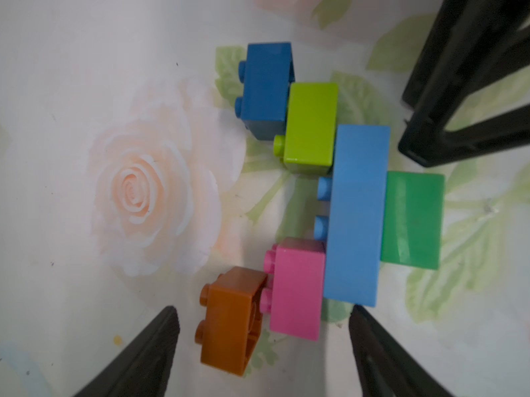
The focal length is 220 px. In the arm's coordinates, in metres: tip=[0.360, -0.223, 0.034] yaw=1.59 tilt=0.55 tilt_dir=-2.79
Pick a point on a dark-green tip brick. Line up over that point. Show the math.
Dark-green tip brick: pixel (410, 220)
Where the gripper would land: (265, 319)
Gap right in the picture ≈ 0.057 m
Gap up in the picture ≈ 0.040 m
Picture right, in the arm's axes = (cos(yaw), sin(yaw)) = (cos(1.59), sin(1.59)) = (-0.019, 1.000)
Picture up, in the arm's axes = (-sin(yaw), cos(yaw)) = (-1.000, -0.019)
Move = gap right * picture right + gap up * picture up = 0.057 * (-0.019, 1.000) + 0.040 * (-1.000, -0.019) = (-0.041, 0.056) m
Target = tip + move = (0.360, -0.223) + (-0.041, 0.056) = (0.319, -0.167) m
Length of the move = sqrt((-0.041)^2 + 0.056^2) = 0.069 m
Lined up to begin with (within 0.02 m)? 0.069 >= 0.02, so no
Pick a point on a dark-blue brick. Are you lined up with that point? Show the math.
Dark-blue brick: pixel (266, 87)
Where the gripper would land: (265, 319)
Gap right in the picture ≈ 0.001 m
Gap up in the picture ≈ 0.094 m
Picture right, in the arm's axes = (cos(yaw), sin(yaw)) = (cos(1.59), sin(1.59)) = (-0.019, 1.000)
Picture up, in the arm's axes = (-sin(yaw), cos(yaw)) = (-1.000, -0.019)
Move = gap right * picture right + gap up * picture up = 0.001 * (-0.019, 1.000) + 0.094 * (-1.000, -0.019) = (-0.094, -0.001) m
Target = tip + move = (0.360, -0.223) + (-0.094, -0.001) = (0.266, -0.224) m
Length of the move = sqrt((-0.094)^2 + (-0.001)^2) = 0.094 m
Lined up (within 0.02 m)? 0.094 >= 0.02, so no
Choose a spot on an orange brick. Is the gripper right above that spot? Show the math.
Orange brick: pixel (230, 320)
Where the gripper would land: (265, 319)
Gap right in the picture ≈ -0.015 m
Gap up in the picture ≈ -0.002 m
Picture right, in the arm's axes = (cos(yaw), sin(yaw)) = (cos(1.59), sin(1.59)) = (-0.019, 1.000)
Picture up, in the arm's axes = (-sin(yaw), cos(yaw)) = (-1.000, -0.019)
Move = gap right * picture right + gap up * picture up = -0.015 * (-0.019, 1.000) + (-0.002) * (-1.000, -0.019) = (0.002, -0.015) m
Target = tip + move = (0.360, -0.223) + (0.002, -0.015) = (0.362, -0.238) m
Length of the move = sqrt(0.002^2 + (-0.015)^2) = 0.015 m
Lined up (within 0.02 m)? 0.015 < 0.02, so yes
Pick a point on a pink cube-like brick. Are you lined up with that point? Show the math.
Pink cube-like brick: pixel (295, 287)
Where the gripper would land: (265, 319)
Gap right in the picture ≈ 0.013 m
Gap up in the picture ≈ 0.014 m
Picture right, in the arm's axes = (cos(yaw), sin(yaw)) = (cos(1.59), sin(1.59)) = (-0.019, 1.000)
Picture up, in the arm's axes = (-sin(yaw), cos(yaw)) = (-1.000, -0.019)
Move = gap right * picture right + gap up * picture up = 0.013 * (-0.019, 1.000) + 0.014 * (-1.000, -0.019) = (-0.014, 0.013) m
Target = tip + move = (0.360, -0.223) + (-0.014, 0.013) = (0.346, -0.210) m
Length of the move = sqrt((-0.014)^2 + 0.013^2) = 0.019 m
Lined up (within 0.02 m)? 0.019 < 0.02, so yes
